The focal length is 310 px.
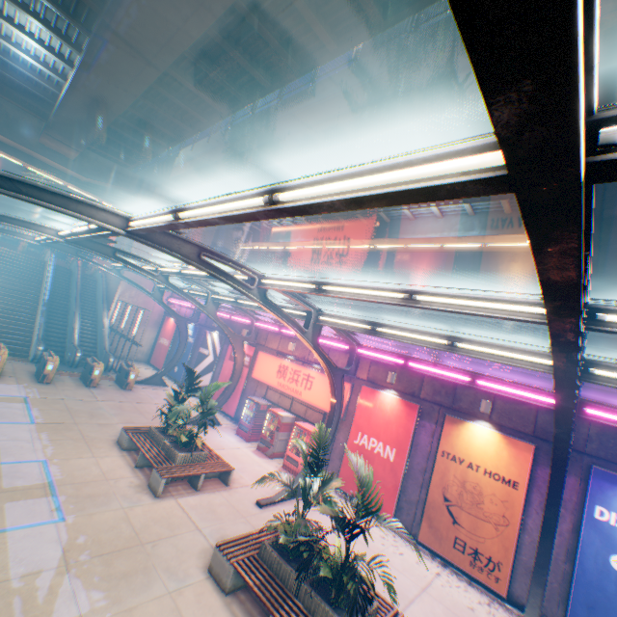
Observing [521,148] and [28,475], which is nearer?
[521,148]

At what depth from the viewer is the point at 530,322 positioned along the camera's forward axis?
4602 mm

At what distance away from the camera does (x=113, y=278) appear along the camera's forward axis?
1088 inches

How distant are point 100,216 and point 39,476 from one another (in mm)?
7678

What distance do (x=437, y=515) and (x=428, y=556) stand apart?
1.30m

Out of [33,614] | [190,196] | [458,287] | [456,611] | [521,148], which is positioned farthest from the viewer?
[458,287]

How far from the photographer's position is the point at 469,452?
1030cm

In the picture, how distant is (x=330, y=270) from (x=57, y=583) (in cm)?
4153

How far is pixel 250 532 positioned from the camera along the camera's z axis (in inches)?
307

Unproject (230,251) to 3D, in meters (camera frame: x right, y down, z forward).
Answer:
(-8.40, -6.21, 33.41)

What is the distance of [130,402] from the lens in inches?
650

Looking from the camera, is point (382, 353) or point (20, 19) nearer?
point (382, 353)

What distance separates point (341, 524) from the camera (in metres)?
5.99

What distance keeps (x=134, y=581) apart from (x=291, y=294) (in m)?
7.69

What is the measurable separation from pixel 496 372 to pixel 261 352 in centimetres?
1191

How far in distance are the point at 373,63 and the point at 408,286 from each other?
86.8 feet

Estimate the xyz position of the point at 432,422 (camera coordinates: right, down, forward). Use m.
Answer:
(4.59, 4.23, 11.42)

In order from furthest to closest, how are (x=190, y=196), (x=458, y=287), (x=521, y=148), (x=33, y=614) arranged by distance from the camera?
(x=458, y=287)
(x=190, y=196)
(x=33, y=614)
(x=521, y=148)

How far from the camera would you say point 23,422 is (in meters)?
11.2

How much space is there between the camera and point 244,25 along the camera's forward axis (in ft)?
34.9

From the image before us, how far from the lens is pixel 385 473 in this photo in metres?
11.8

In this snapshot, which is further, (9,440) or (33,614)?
(9,440)

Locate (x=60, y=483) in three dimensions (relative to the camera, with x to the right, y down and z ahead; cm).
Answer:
(-685, 483, 851)
